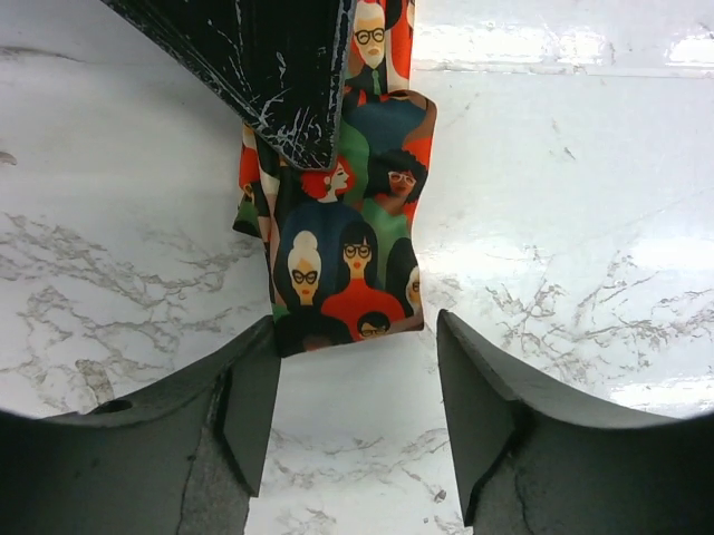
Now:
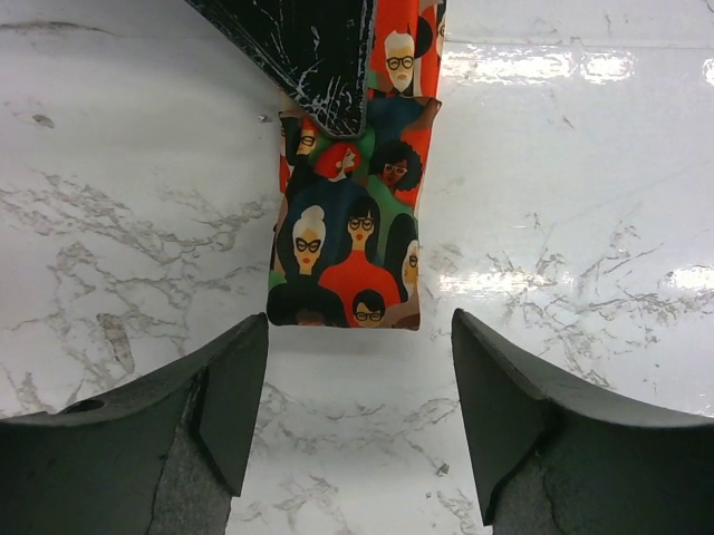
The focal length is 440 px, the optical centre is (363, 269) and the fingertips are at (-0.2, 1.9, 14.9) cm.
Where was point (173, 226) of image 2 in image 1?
[156, 267]
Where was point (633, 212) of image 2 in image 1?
[630, 242]
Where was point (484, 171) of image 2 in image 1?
[484, 204]
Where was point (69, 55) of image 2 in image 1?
[30, 84]
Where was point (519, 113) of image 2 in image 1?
[520, 144]
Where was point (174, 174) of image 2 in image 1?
[155, 212]
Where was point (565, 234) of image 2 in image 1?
[563, 265]
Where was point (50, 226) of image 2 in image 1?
[18, 271]
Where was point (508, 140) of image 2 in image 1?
[508, 173]
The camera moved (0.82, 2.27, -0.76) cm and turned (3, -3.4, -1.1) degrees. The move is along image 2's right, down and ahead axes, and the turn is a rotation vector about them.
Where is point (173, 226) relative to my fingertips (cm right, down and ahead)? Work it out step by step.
In image 1: (156, 267)
Lens distortion: small
Corrected for the turn = (156, 267) rotated by (-3, 3.4, 1.1) degrees = (187, 286)
Disparity in y = 286 - 226 = 60 px
Pixels from centre = 286 - 269 = 17 px
Depth = (focal length × move down - pixels from centre × move ahead) / disparity = (440 × 2.27 - 17 × (-0.76)) / 60 = (998.8 - (-12.92)) / 60 = 1011.72 / 60 = 16.9 cm
Right of the camera = (x - centre x) × depth / focal length = (173 - 363) × 16.9 / 440 = -7.3 cm
Down from the camera = (y - centre y) × depth / focal length = (226 - 269) × 16.9 / 440 = -1.7 cm
Offset = (right, down, depth) - fingertips = (-7.3, -1.7, 16.9) - (-0.2, 1.9, 14.9) = (-7.1, -3.6, 2.0) cm
Would closing now pinch that exact spot? no
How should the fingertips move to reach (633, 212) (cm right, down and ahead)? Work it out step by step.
In image 1: (630, 242)
Lens distortion: small
Corrected for the turn = (630, 242) rotated by (-3, 3.4, 1.1) degrees = (667, 270)
Disparity in y = 270 - 212 = 58 px
Pixels from centre = 270 - 269 = 1 px
Depth = (focal length × move down - pixels from centre × move ahead) / disparity = (440 × 2.27 - 1 × (-0.76)) / 58 = (998.8 - (-0.76)) / 58 = 999.56 / 58 = 17.2 cm
Right of the camera ≈ 10.7 cm
Down from the camera ≈ -2.3 cm
Offset = (right, down, depth) - fingertips = (10.7, -2.3, 17.2) - (-0.2, 1.9, 14.9) = (10.9, -4.2, 2.3) cm
Would closing now pinch that exact spot? no
